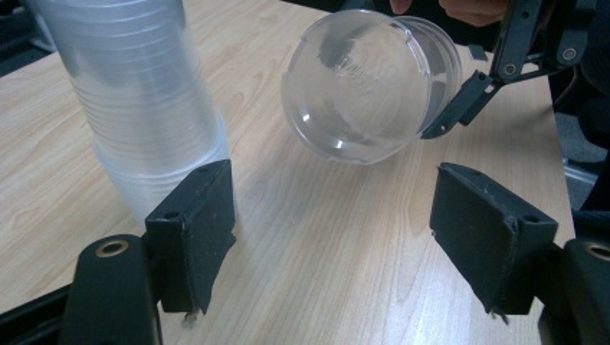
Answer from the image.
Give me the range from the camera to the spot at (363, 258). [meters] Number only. 0.235
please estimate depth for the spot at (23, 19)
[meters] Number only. 1.619
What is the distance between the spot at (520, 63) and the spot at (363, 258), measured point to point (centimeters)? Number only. 15.7
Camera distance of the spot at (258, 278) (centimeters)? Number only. 21.9
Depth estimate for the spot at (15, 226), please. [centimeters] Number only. 23.3
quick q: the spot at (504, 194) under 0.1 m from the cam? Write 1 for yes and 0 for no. 1
